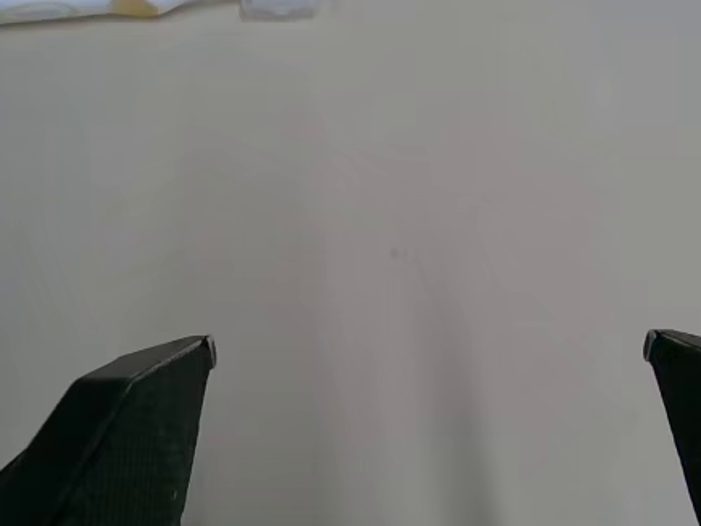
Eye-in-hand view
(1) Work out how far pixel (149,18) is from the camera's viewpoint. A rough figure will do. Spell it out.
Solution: two hundred seventy-six millimetres
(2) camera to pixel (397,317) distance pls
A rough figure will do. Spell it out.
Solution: one hundred ninety-two millimetres
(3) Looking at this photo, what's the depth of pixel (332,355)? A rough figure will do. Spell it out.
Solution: one hundred eighty-four millimetres
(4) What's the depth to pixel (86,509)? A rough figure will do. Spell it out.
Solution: sixty-two millimetres
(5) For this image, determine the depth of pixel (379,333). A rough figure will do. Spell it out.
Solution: one hundred eighty-nine millimetres
